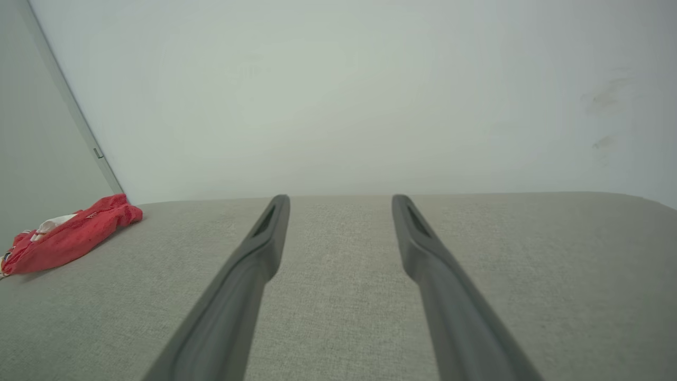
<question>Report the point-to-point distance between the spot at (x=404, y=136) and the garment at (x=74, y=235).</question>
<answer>Just about 66.3 cm.</answer>
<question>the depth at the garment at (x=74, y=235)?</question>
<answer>Depth: 41.6 cm.</answer>
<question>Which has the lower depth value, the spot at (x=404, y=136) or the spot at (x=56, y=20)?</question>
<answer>That would be the spot at (x=404, y=136).</answer>
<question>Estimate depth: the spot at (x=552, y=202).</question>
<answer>Around 38.1 cm.</answer>
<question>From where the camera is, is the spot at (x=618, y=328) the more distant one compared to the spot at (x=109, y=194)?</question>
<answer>no</answer>
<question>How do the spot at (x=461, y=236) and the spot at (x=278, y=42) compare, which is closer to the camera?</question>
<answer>The spot at (x=461, y=236) is the nearer one.</answer>
